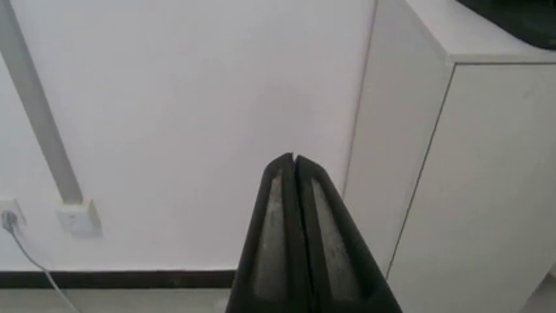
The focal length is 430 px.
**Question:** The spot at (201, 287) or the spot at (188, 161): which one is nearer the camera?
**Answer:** the spot at (188, 161)

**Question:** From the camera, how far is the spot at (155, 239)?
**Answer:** 99.9 centimetres

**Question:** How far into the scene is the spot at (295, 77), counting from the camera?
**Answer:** 77.3 centimetres

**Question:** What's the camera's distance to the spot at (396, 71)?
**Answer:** 59.6 centimetres

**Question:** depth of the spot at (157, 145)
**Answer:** 84.0 centimetres

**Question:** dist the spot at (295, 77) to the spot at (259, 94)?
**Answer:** 7.3 centimetres

